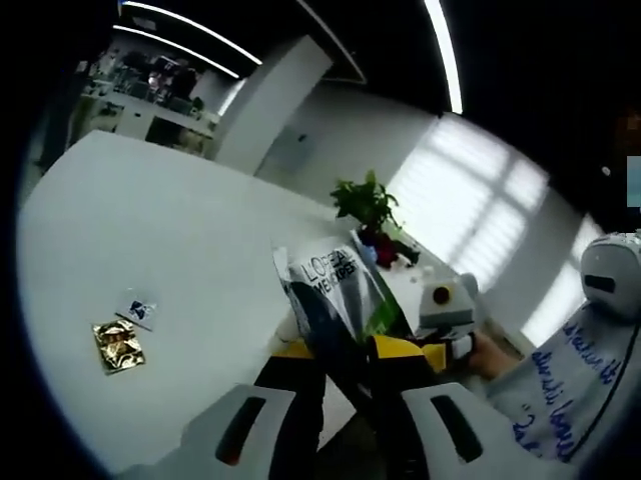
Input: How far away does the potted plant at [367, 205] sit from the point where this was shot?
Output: about 101 centimeters
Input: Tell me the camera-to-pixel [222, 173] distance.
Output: about 84 centimeters
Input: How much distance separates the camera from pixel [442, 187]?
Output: about 217 centimeters
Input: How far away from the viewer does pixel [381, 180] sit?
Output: about 246 centimeters
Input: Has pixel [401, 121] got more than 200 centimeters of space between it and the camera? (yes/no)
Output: yes
